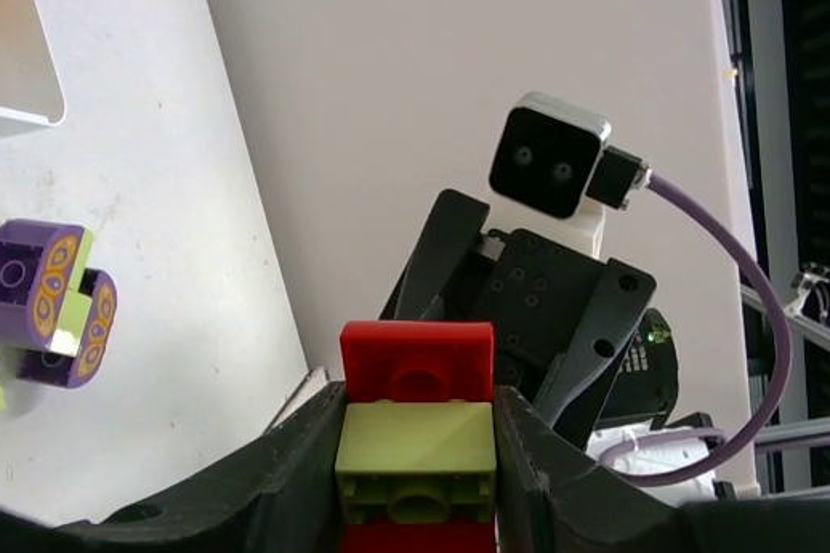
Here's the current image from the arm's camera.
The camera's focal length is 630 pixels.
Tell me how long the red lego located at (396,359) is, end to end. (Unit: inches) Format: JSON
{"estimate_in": 1.3}
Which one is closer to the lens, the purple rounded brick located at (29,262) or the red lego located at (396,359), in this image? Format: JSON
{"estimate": "red lego"}
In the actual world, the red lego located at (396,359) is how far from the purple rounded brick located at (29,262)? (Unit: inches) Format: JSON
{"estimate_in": 9.7}
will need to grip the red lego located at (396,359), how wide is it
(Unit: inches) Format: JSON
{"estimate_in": 0.7}
